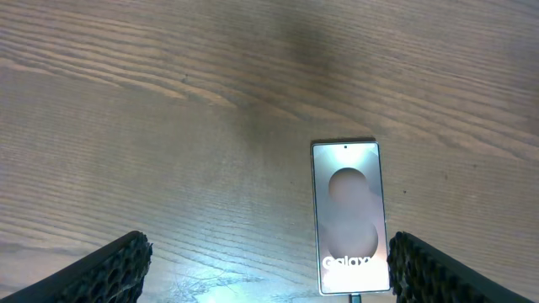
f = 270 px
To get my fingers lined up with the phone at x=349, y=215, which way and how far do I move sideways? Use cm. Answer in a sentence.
To line the gripper up with the phone at x=349, y=215, it needs to move 8.5 cm to the right.
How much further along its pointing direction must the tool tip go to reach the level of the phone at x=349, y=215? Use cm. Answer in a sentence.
For the fingertips to be even with the phone at x=349, y=215, the arm must advance 16.6 cm.
